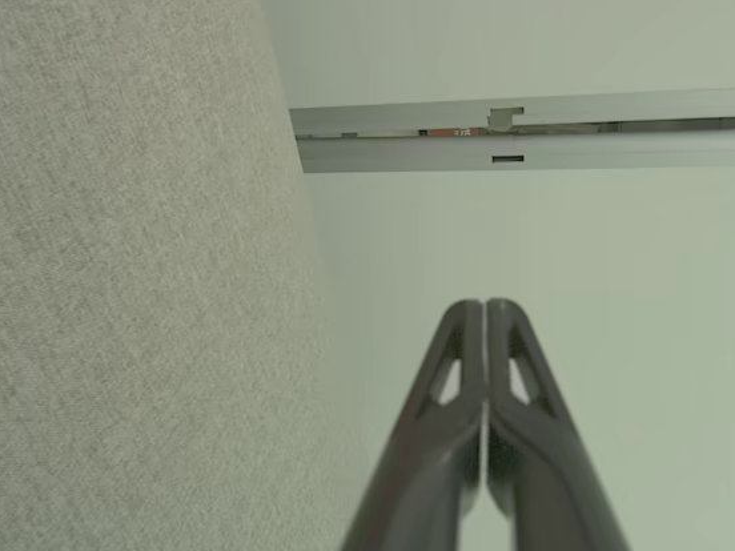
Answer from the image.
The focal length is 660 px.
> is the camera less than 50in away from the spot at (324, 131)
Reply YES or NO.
YES
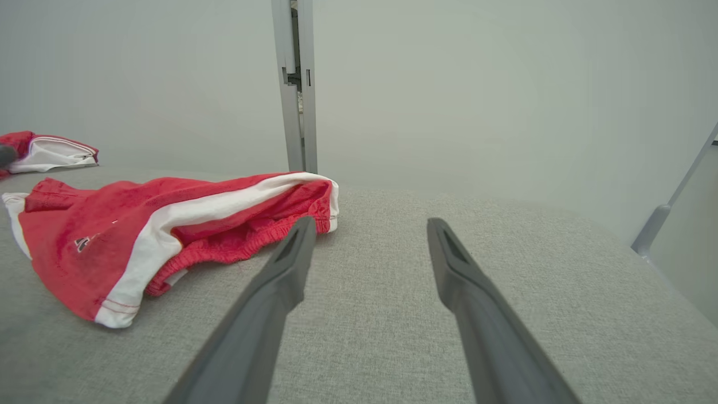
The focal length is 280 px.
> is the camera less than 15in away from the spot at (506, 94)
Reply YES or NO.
NO
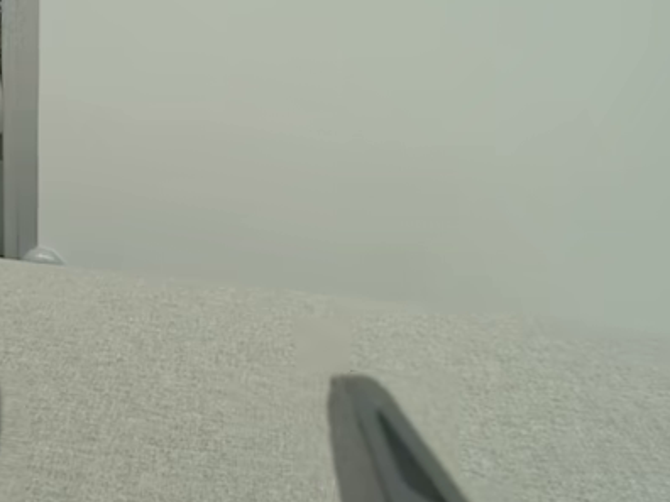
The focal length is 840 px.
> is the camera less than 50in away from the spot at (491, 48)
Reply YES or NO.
YES
